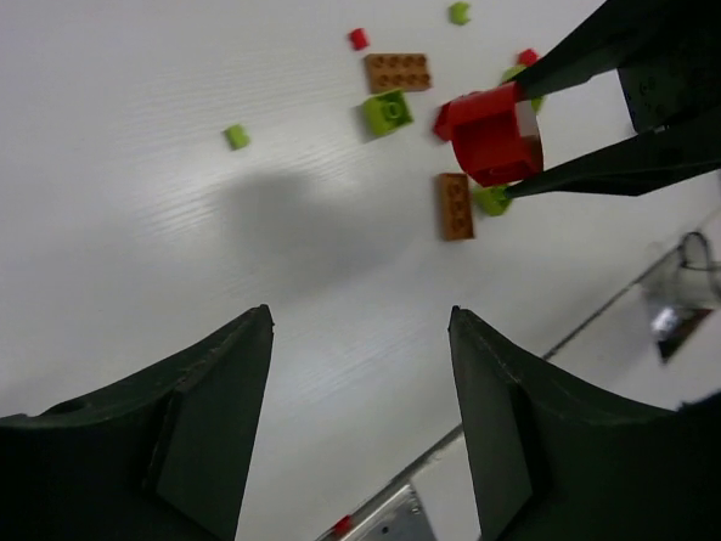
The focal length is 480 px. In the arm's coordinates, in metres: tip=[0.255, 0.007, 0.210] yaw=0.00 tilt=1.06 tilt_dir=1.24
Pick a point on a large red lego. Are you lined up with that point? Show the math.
Large red lego: at (491, 134)
Spot straight below the gripper: (219, 315)
Gap right in the image ≈ 0.084 m
Gap up in the image ≈ 0.084 m
Image right, in the arm's axes = (cos(yaw), sin(yaw)) = (cos(0.00), sin(0.00)) = (1.000, 0.000)
Image up, in the arm's axes = (-sin(yaw), cos(yaw)) = (0.000, 1.000)
Move = gap right · image right + gap up · image up = 0.084 · (1.000, 0.000) + 0.084 · (0.000, 1.000) = (0.084, 0.084) m
New position = tip + move = (0.255, 0.007) + (0.084, 0.084) = (0.339, 0.091) m
Distance to move = √(0.084² + 0.084²) = 0.119 m
Lined up (within 0.02 m)? 0.119 ≥ 0.02, so no
